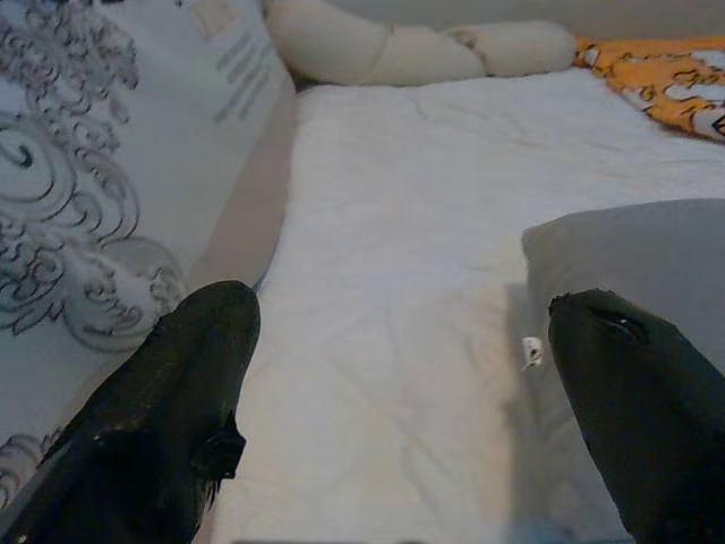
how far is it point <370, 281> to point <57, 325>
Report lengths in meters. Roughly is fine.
0.29 meters
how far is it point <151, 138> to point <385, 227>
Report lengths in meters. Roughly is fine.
0.28 meters
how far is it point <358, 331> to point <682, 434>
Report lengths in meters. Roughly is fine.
0.35 meters
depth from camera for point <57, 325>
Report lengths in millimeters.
212 millimeters
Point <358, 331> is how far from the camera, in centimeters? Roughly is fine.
40 centimeters
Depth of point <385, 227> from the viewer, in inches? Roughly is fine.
22 inches
